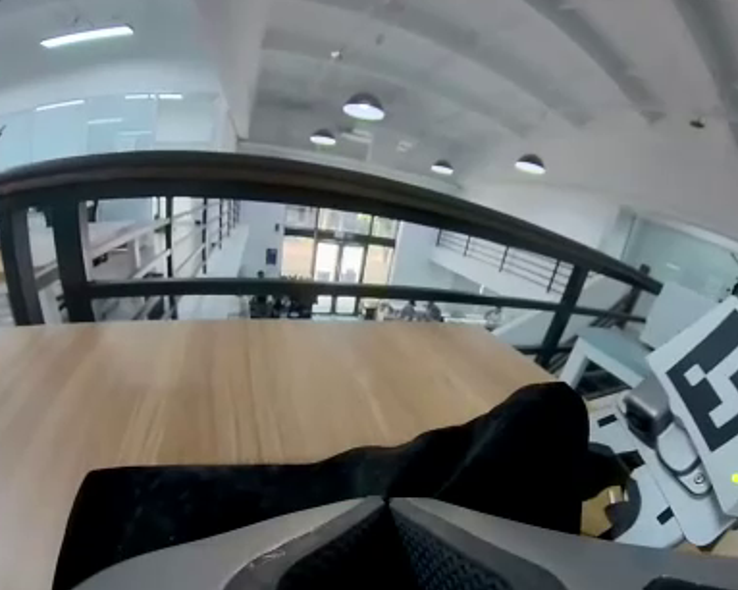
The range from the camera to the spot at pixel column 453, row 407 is 33.1 centimeters.
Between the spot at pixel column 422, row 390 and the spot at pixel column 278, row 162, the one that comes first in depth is the spot at pixel column 422, row 390.
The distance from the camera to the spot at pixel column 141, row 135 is 386.7 centimeters.
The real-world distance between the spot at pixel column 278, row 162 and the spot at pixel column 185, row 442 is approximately 46.8 centimeters.
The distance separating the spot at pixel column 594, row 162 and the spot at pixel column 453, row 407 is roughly 649.0 centimeters.
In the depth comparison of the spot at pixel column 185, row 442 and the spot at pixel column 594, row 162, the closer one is the spot at pixel column 185, row 442.
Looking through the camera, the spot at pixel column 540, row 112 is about 478.0 centimeters away.
